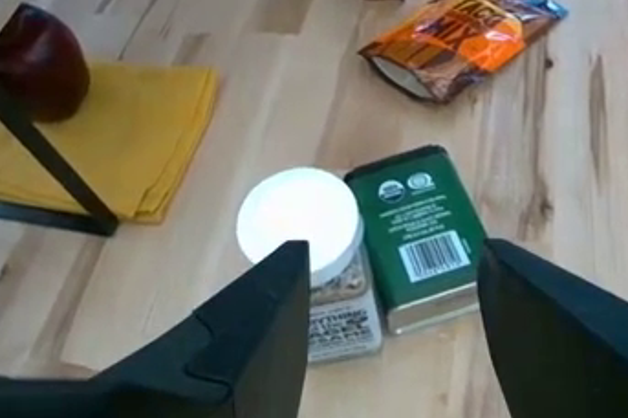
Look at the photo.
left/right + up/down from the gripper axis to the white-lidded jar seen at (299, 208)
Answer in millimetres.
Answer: Move 21 millimetres to the left and 32 millimetres down.
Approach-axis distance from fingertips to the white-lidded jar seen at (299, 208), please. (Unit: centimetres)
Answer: Around 10.4 centimetres forward.
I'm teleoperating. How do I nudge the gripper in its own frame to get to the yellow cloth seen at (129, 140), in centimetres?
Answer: Using the gripper's own axes, the move from the fingertips to the yellow cloth seen at (129, 140) is 14.0 centimetres to the left, 5.7 centimetres down and 27.0 centimetres forward.
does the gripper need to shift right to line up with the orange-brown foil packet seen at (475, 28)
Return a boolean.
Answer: True
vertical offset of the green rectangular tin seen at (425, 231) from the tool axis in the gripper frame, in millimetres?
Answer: You'd move 71 millimetres down.
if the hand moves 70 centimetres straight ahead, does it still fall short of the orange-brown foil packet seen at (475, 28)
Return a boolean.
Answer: False
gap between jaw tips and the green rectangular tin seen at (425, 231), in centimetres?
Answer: That's about 18.3 centimetres.
